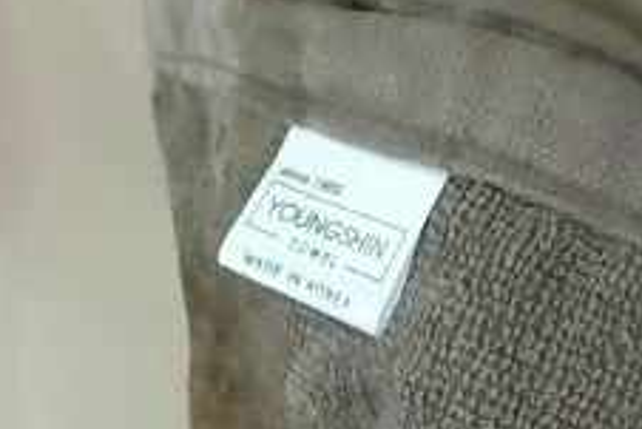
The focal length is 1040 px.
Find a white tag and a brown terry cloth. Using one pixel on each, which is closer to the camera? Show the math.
White tag: pixel (328, 228), depth ≈ 15.0 cm
Brown terry cloth: pixel (617, 242), depth ≈ 12.9 cm
Comparison: 12.9 < 15.0
Answer: brown terry cloth
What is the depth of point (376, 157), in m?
0.148
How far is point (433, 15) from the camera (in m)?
0.154
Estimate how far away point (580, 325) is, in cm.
12.8
